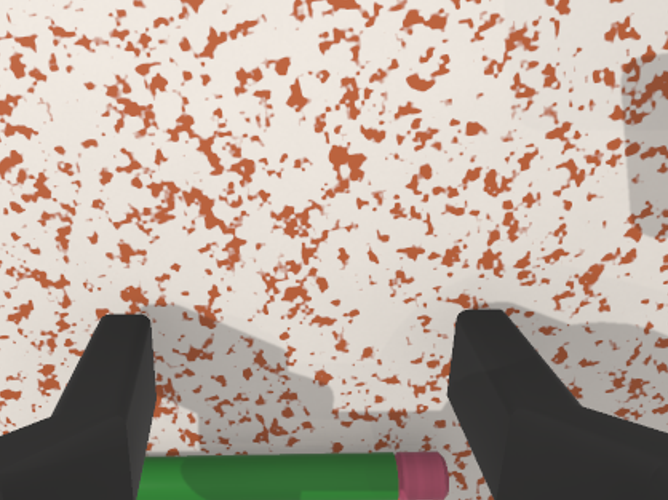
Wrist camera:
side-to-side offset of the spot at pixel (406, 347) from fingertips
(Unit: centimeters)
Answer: right 2.1 cm
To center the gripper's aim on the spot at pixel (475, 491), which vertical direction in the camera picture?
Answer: down
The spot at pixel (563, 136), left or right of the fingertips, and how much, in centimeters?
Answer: right 4.5 cm
